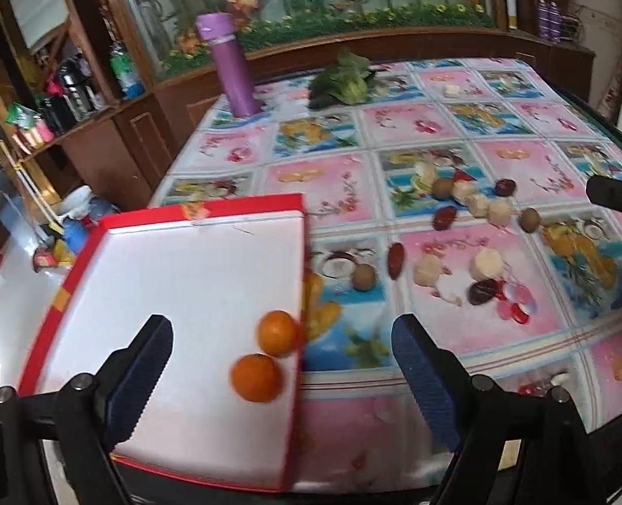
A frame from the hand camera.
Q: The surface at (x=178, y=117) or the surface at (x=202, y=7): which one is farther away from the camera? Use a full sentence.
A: Between the surface at (x=202, y=7) and the surface at (x=178, y=117), the one that lies farther from the camera is the surface at (x=178, y=117).
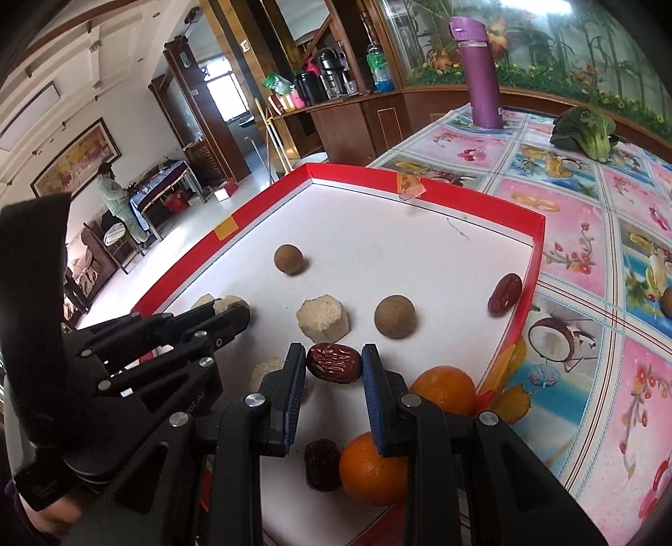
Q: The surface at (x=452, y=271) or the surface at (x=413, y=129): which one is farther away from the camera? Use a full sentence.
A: Between the surface at (x=413, y=129) and the surface at (x=452, y=271), the one that lies farther from the camera is the surface at (x=413, y=129).
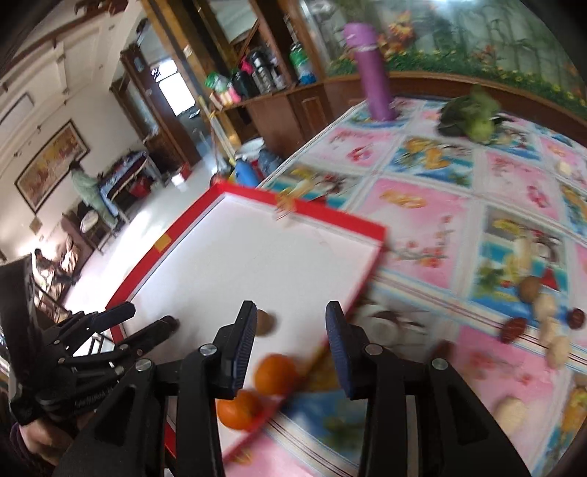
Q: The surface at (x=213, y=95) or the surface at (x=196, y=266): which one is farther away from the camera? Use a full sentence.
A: Between the surface at (x=196, y=266) and the surface at (x=213, y=95), the one that lies farther from the camera is the surface at (x=213, y=95).
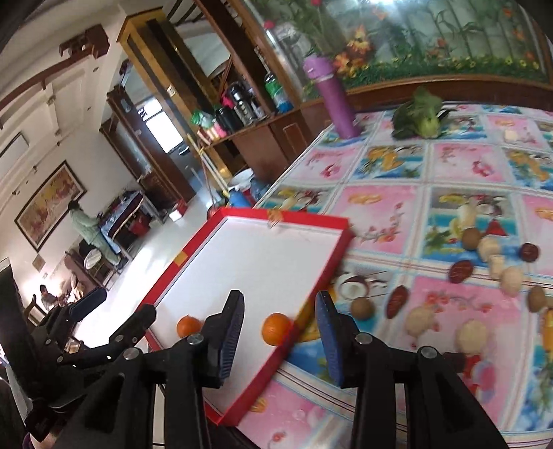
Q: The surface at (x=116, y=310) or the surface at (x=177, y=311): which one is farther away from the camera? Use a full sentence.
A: Between the surface at (x=177, y=311) and the surface at (x=116, y=310), the one that lies farther from the camera is the surface at (x=116, y=310).
